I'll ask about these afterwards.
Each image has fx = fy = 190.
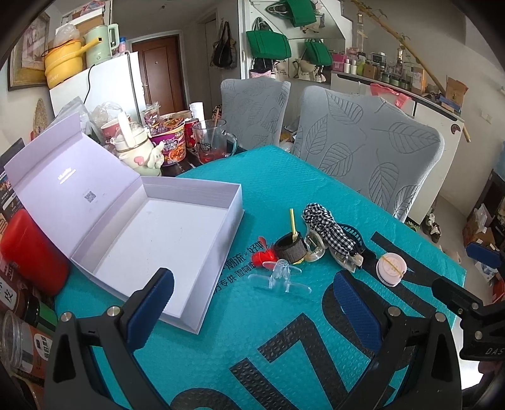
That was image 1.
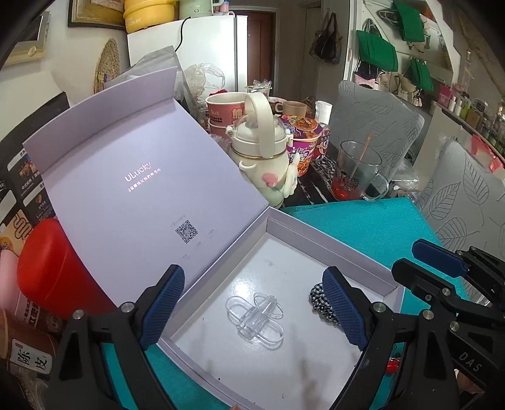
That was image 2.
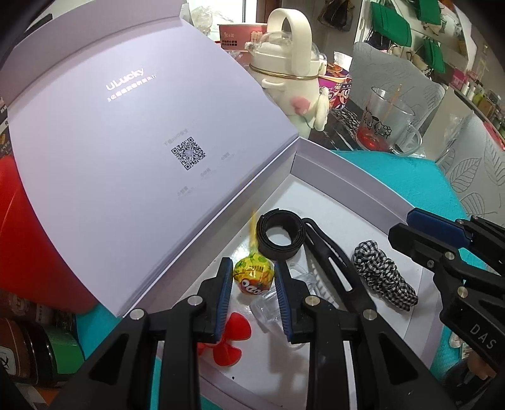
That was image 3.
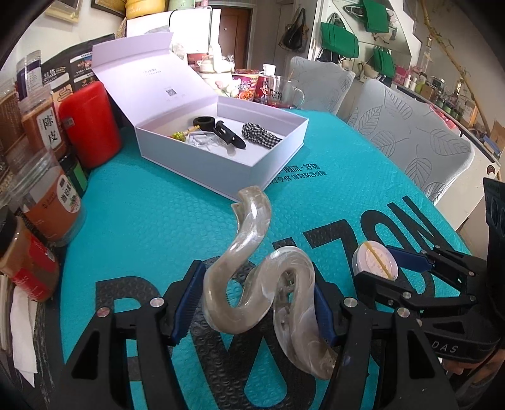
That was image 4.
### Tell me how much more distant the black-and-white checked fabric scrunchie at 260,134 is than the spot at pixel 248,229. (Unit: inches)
8.6

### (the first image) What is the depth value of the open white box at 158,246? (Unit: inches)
11.2

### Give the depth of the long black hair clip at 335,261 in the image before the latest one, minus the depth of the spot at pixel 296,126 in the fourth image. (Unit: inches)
-7.6

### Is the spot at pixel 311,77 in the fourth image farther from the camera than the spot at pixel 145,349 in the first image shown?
Yep

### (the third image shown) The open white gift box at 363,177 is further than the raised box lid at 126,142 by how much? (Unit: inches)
2.6

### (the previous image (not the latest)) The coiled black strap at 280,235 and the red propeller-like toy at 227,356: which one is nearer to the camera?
red propeller-like toy

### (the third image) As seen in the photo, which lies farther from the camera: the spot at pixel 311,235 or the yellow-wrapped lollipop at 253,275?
spot at pixel 311,235

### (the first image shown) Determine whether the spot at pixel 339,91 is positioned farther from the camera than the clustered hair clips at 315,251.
Yep

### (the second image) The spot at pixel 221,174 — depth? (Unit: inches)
9.3

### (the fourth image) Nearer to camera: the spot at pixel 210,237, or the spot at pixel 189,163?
spot at pixel 210,237

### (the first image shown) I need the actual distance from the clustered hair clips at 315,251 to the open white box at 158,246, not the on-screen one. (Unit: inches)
9.5

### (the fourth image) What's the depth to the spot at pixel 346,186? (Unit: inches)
11.2

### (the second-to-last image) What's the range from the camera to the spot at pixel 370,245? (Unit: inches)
6.1

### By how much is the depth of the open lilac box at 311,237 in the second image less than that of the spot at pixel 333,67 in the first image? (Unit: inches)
37.9

